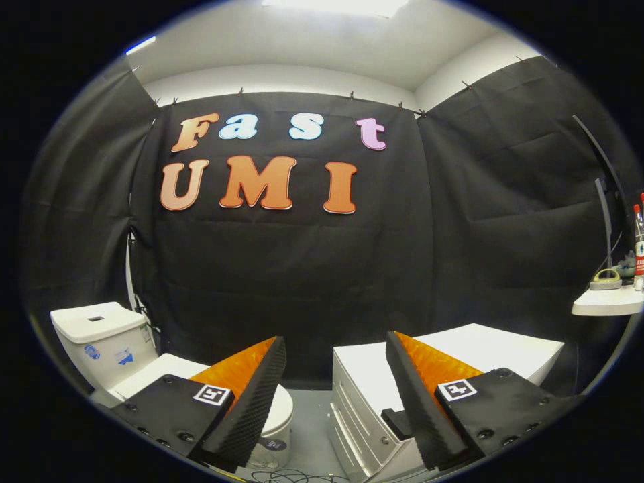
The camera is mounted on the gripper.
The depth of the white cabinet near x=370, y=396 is 0.31 meters.
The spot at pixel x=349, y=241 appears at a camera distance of 1.18 meters.
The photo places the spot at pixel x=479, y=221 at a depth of 0.89 meters.
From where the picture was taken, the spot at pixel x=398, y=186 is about 1.22 meters away.
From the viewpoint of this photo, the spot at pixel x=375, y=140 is 1.21 meters away.
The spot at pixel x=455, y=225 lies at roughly 1.06 meters from the camera.
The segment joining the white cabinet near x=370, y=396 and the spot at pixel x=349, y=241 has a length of 0.94 meters.
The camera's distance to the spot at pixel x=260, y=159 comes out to 1.13 meters.
